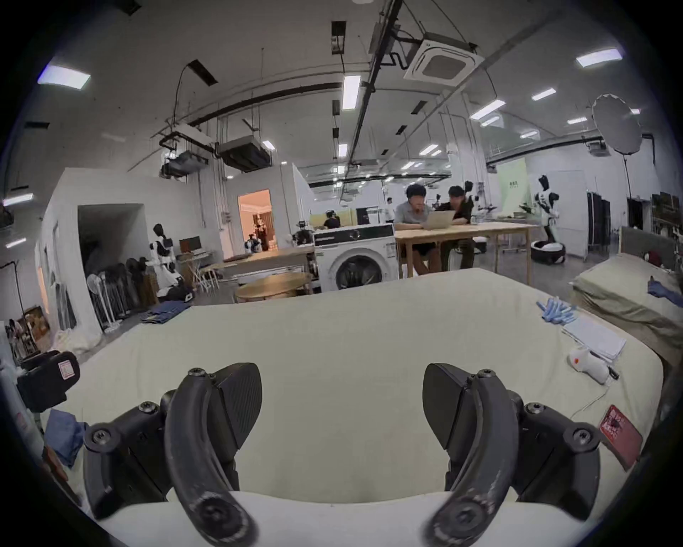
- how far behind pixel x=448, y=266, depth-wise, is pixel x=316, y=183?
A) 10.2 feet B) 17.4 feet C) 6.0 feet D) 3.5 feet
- B
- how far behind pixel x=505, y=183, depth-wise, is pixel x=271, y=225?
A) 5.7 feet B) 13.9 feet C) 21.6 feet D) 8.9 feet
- D
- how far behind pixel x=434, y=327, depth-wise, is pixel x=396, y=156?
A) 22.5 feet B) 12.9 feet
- A
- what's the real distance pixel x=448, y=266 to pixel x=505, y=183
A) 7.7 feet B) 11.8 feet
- B
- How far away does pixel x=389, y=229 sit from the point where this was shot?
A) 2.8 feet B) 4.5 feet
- B
